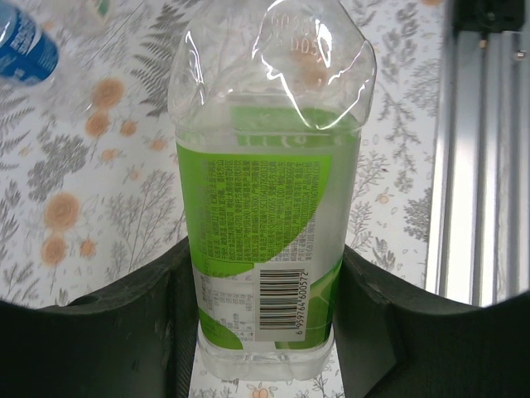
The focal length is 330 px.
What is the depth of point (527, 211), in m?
0.30
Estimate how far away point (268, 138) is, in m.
0.08
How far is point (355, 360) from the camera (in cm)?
9.2
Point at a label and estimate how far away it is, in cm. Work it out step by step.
Position in the image: (28, 54)
Edge pixels: (18, 82), (39, 27)
Size in the image = sqrt((39 - 18)^2 + (82 - 27)^2) = 59 px
Actual size: about 5.3 cm
Depth = focal length * actual size / size in the image = 330 * 5.3 / 59 = 29.6 cm
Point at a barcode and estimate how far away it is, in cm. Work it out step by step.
Position in the image: (284, 288)
Edge pixels: (258, 304), (306, 304)
Size in the image = 306 - 258 = 48 px
Actual size: about 1.5 cm
Depth = focal length * actual size / size in the image = 330 * 1.5 / 48 = 10.3 cm
